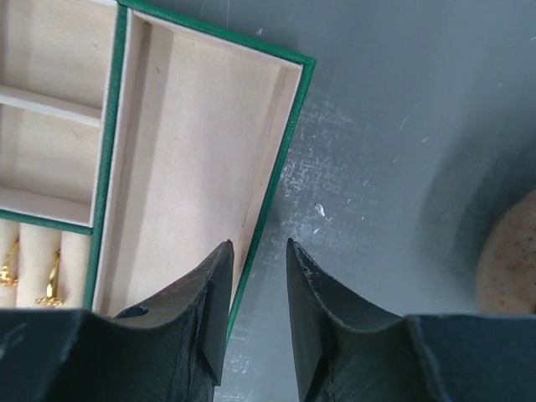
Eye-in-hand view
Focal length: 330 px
Question: How far across, left or right, is the tan bowl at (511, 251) from the jaws, in inches? Count left as positive.
Answer: -4.2

Question: How far across, left or right, is the separate tray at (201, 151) from the jaws, in inches? Positive means left.
Answer: +1.0

Question: How far is it, along the gripper's heading, from the fingertips to the separate tray, in inches?
Answer: 1.2

Question: What depth would a depth sensor at the camera report for the tan bowl, in inches?
Answer: 5.4

